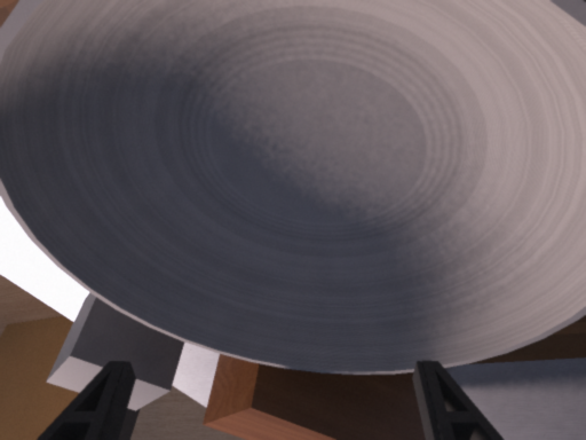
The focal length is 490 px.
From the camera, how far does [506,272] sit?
0.18m

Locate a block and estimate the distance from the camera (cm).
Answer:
(310, 403), 25.0 cm

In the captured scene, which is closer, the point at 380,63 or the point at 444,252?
the point at 380,63

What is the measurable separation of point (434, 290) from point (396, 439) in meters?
0.11

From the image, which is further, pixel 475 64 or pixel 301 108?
pixel 301 108

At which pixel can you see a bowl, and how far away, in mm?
(307,171), 190 mm

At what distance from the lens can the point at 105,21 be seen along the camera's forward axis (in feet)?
0.41

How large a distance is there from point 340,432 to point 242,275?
0.331ft

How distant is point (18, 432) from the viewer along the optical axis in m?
2.16

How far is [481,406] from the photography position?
361 millimetres

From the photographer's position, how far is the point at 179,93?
0.17 metres

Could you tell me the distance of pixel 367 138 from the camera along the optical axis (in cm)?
17.3

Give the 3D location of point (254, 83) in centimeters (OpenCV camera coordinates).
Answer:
(-1.3, -4.5, 16.2)

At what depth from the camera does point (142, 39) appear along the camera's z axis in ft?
0.46

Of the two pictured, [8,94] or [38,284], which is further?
[38,284]

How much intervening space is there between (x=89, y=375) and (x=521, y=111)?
238 millimetres

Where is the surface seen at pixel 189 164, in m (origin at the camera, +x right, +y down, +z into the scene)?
(-0.041, -0.022, 0.194)

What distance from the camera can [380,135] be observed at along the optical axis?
6.76 inches

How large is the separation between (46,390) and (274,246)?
2.46m
